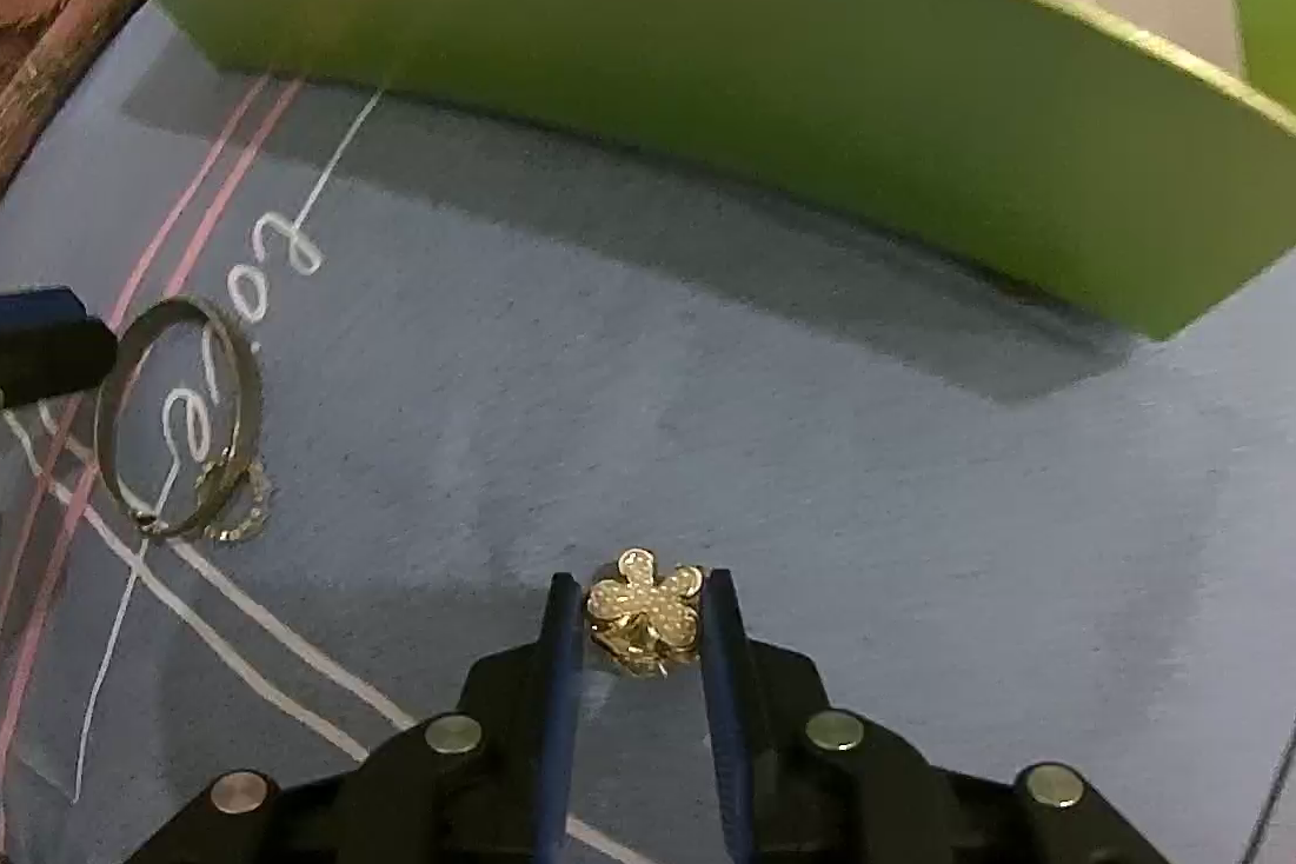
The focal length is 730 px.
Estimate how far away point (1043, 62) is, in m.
0.08
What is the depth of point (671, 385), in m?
0.14
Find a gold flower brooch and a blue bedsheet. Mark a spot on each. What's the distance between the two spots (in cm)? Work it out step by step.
Gold flower brooch: at (644, 607), depth ≈ 12.5 cm
Blue bedsheet: at (954, 529), depth ≈ 13.2 cm
Difference in the image plane ≈ 6.2 cm
Depth difference = 13.2 − 12.5 = 0.7 cm
Distance = √(difference in the image plane² + depth difference²) = √(6.2² + 0.7²) = 6.2 cm
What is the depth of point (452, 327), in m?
0.15
